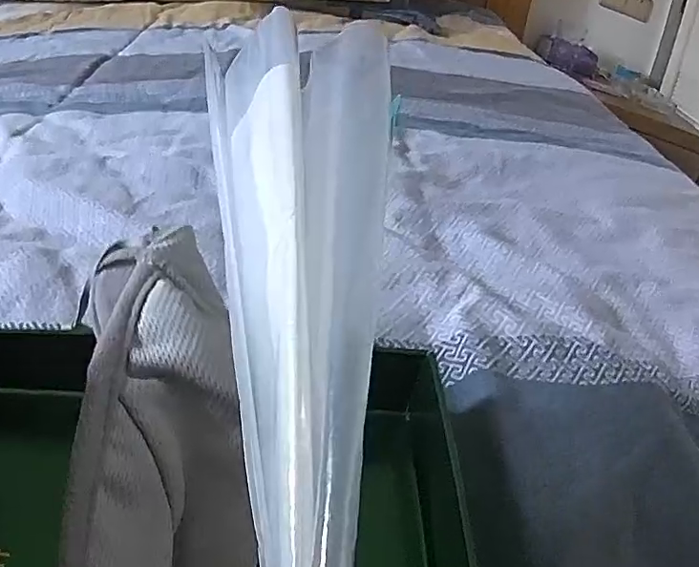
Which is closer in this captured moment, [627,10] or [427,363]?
[427,363]

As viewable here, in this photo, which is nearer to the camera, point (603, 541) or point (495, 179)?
point (603, 541)

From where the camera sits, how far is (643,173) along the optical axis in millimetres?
525

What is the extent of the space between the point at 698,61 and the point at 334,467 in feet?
5.823

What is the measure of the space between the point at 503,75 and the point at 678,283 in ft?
1.658

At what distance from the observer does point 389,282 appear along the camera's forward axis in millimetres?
294

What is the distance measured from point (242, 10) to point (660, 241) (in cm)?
79.5

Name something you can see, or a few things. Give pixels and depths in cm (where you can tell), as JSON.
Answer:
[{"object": "clear plastic bag", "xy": [304, 304]}, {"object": "light grey cloth", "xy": [131, 439], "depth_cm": 15.3}, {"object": "nightstand", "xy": [654, 122], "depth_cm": 127.4}, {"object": "striped blue quilt", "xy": [54, 132], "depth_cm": 43.2}]

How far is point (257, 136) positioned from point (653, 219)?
0.401m

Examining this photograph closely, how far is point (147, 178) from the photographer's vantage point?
354 millimetres

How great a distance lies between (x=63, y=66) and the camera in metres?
0.629

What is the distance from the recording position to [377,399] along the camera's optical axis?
0.221 metres

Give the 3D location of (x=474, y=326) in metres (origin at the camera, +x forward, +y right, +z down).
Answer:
(0.267, 0.057, 0.018)

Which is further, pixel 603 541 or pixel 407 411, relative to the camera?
pixel 407 411

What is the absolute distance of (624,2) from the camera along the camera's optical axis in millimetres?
1446

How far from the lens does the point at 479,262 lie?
326 millimetres

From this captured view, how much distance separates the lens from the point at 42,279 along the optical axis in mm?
260

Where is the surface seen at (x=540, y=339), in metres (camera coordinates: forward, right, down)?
(0.269, 0.090, 0.023)
